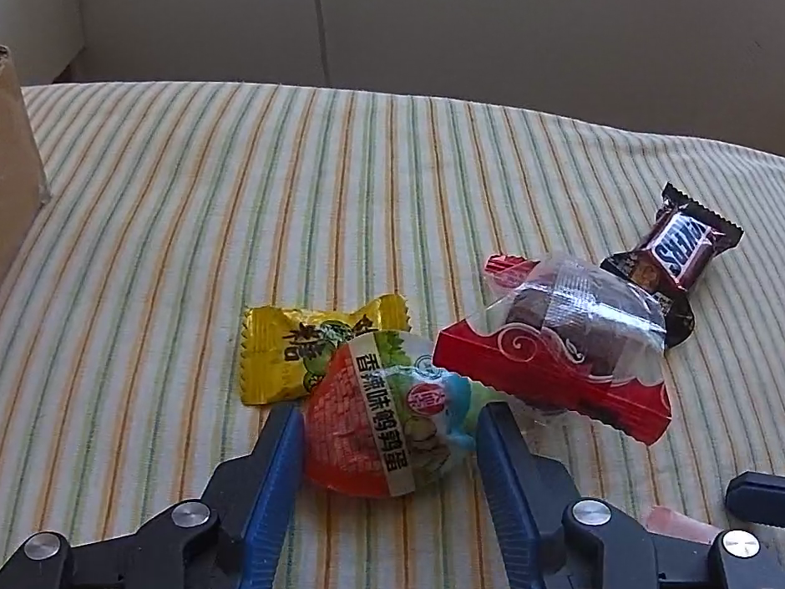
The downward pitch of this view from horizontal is 51 degrees.
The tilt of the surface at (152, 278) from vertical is 90 degrees.
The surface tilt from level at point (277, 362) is 16 degrees.
